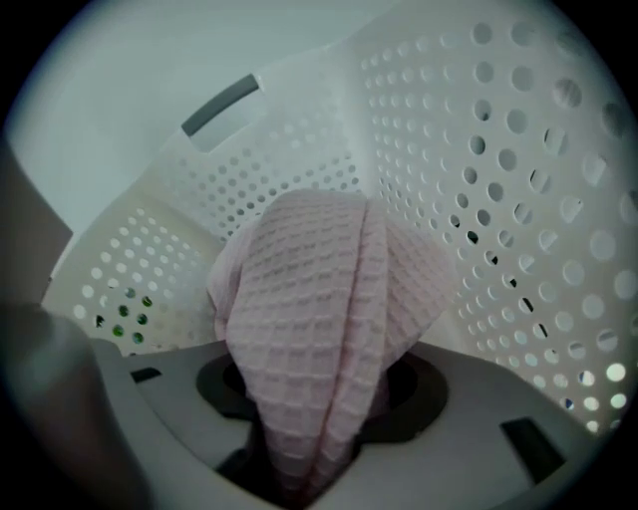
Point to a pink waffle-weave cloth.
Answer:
[319,300]

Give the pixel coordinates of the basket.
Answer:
(498, 200)

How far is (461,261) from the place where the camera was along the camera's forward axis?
160mm

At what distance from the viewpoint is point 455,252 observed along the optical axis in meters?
0.167

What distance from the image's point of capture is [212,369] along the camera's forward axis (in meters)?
0.057
